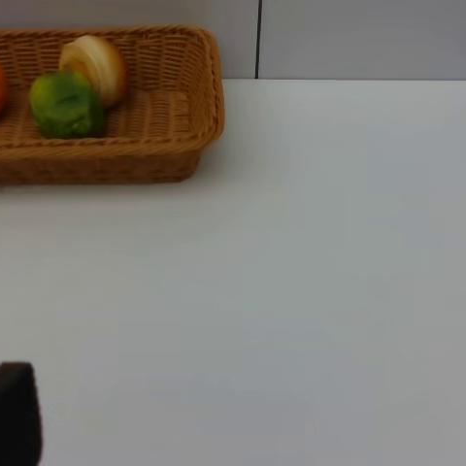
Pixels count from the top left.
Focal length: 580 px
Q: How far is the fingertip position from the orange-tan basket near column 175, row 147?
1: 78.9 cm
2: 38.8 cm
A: 2
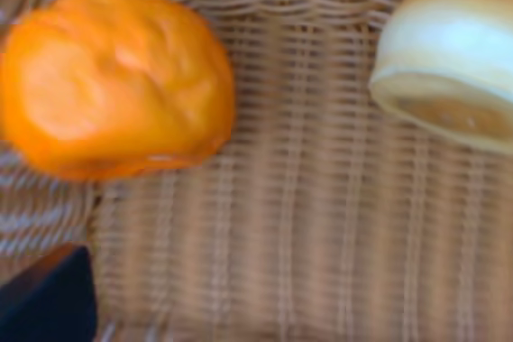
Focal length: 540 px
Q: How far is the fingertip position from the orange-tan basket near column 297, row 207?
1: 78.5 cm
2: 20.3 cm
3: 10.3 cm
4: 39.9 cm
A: 3
